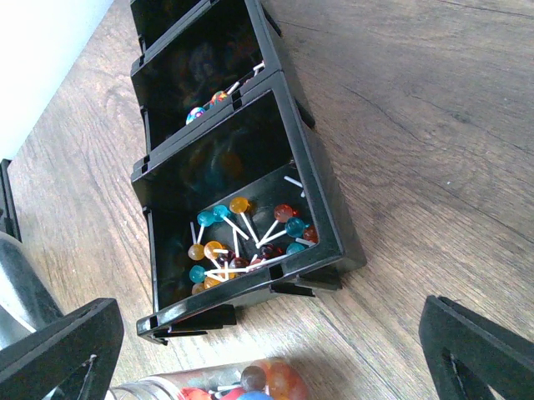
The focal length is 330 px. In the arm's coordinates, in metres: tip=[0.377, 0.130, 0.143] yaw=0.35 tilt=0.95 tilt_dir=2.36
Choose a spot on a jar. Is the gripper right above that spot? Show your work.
Jar: pixel (262, 379)
Going straight down, the gripper lands at: (379, 325)
Offset right in the picture ≈ -0.063 m
Offset up in the picture ≈ -0.030 m
Picture right, in the arm's axes = (cos(yaw), sin(yaw)) = (cos(0.35), sin(0.35)) = (0.939, 0.343)
Picture up, in the arm's axes = (-sin(yaw), cos(yaw)) = (-0.343, 0.939)
Move = offset right × picture right + offset up × picture up = -0.063 × (0.939, 0.343) + (-0.030) × (-0.343, 0.939) = (-0.049, -0.050) m
Goal = tip + move = (0.377, 0.130) + (-0.049, -0.050) = (0.328, 0.080) m
Length of the move = √((-0.049)² + (-0.050)²) = 0.070 m
Lined up (within 0.02 m)? 0.070 ≥ 0.02, so no
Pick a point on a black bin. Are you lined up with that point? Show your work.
Black bin: pixel (188, 178)
Going straight down, the gripper lands at: (379, 325)
Offset right in the picture ≈ -0.125 m
Offset up in the picture ≈ 0.110 m
Picture right, in the arm's axes = (cos(yaw), sin(yaw)) = (cos(0.35), sin(0.35)) = (0.939, 0.343)
Picture up, in the arm's axes = (-sin(yaw), cos(yaw)) = (-0.343, 0.939)
Move = offset right × picture right + offset up × picture up = -0.125 × (0.939, 0.343) + 0.110 × (-0.343, 0.939) = (-0.155, 0.060) m
Goal = tip + move = (0.377, 0.130) + (-0.155, 0.060) = (0.222, 0.190) m
Length of the move = √((-0.155)² + 0.060²) = 0.166 m
Lined up (within 0.02 m)? 0.166 ≥ 0.02, so no
